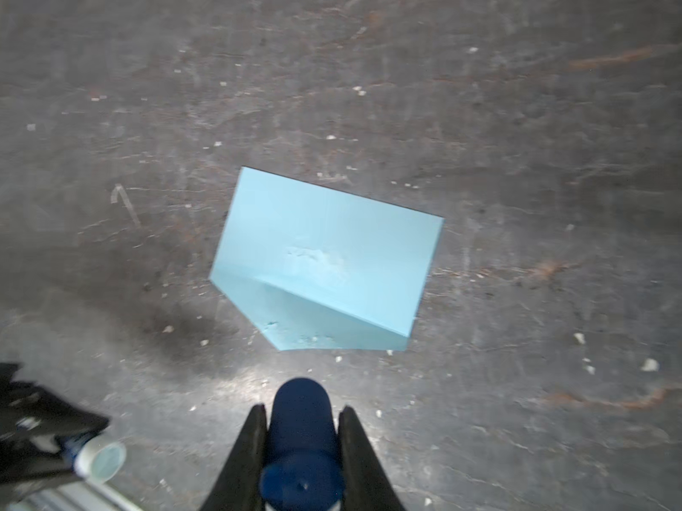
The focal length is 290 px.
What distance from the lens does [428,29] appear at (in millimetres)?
298

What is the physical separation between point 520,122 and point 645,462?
0.892 ft

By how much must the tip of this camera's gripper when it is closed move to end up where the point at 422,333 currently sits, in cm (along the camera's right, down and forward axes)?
(8.7, 1.8, 18.7)

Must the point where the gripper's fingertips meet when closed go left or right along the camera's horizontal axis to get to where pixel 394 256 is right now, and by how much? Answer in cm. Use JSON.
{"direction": "right", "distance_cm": 6.3}

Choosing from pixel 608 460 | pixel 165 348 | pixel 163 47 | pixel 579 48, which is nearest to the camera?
pixel 608 460

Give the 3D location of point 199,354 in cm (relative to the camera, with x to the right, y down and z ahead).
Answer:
(-16.4, 10.7, 31.3)

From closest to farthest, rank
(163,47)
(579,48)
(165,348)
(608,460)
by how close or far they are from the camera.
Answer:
(608,460) → (579,48) → (165,348) → (163,47)

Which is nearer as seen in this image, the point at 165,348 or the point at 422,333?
the point at 422,333

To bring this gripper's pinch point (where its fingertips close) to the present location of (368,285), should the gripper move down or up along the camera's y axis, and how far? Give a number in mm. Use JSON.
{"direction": "up", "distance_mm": 23}

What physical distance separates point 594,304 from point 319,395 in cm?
27.3

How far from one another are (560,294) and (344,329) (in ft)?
0.61

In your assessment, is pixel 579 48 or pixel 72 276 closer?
pixel 579 48

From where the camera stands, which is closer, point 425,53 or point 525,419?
point 525,419

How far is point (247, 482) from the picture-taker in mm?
61

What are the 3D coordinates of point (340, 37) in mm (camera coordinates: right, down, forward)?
(-3, -221, 311)

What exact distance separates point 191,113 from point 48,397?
310 millimetres

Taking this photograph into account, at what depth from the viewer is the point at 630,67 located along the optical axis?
272 millimetres

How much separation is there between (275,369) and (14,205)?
469 mm

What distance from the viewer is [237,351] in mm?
307

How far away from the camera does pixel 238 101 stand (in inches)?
12.80

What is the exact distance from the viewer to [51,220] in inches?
14.17

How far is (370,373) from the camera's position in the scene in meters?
0.28

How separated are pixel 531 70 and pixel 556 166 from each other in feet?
0.28

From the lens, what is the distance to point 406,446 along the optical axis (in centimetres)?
27.6

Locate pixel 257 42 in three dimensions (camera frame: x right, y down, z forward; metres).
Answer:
(-0.099, -0.234, 0.326)

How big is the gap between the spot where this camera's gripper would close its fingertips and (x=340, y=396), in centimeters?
21.1

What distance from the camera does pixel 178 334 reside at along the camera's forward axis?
1.043 ft
